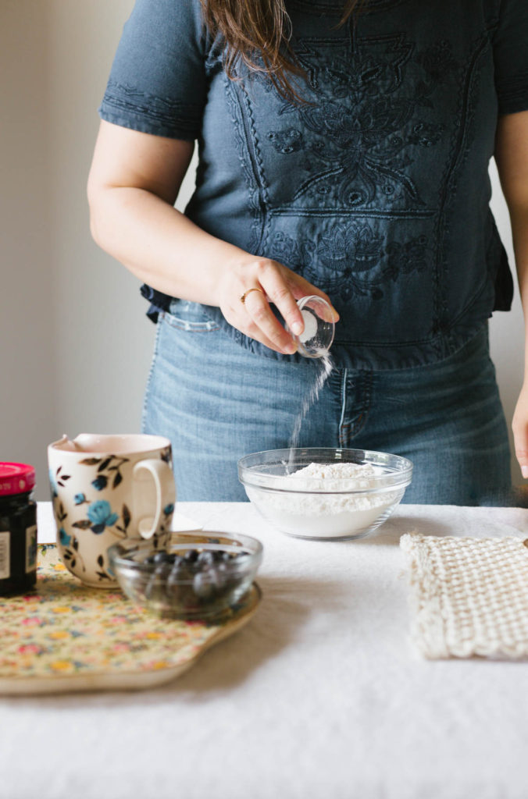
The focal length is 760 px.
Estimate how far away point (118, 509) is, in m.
0.61
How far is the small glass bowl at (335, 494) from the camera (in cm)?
76.5
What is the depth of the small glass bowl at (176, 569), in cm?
53.6
